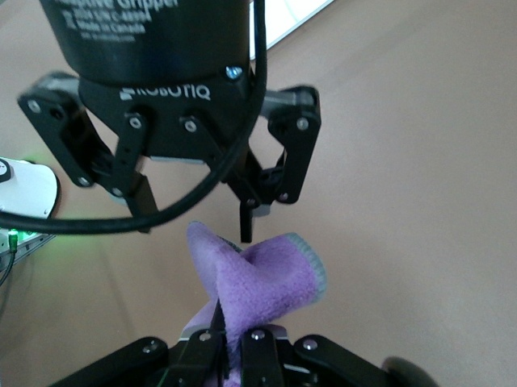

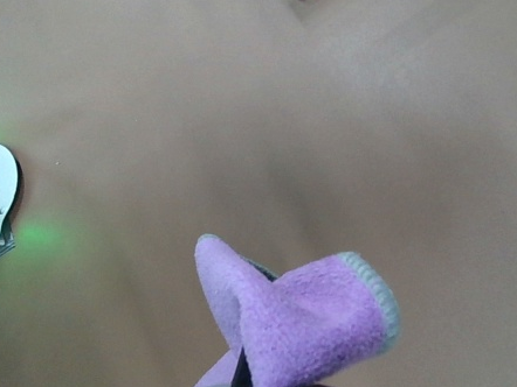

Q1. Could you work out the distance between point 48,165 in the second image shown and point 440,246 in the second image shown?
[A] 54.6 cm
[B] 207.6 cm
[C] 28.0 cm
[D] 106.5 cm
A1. A

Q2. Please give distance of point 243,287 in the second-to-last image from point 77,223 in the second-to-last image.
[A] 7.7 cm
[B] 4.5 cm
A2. A

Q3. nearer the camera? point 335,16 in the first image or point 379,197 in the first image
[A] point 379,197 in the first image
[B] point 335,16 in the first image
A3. A

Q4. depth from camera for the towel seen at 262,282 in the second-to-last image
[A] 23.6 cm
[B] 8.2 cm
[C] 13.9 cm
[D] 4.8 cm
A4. C

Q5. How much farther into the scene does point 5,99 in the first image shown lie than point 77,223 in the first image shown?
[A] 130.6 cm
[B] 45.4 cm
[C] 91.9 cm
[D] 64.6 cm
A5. D

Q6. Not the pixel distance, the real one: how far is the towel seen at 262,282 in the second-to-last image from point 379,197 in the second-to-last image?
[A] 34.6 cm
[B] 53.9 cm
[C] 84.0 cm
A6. A

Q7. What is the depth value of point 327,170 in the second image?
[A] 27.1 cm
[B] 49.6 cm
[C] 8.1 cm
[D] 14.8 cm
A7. B

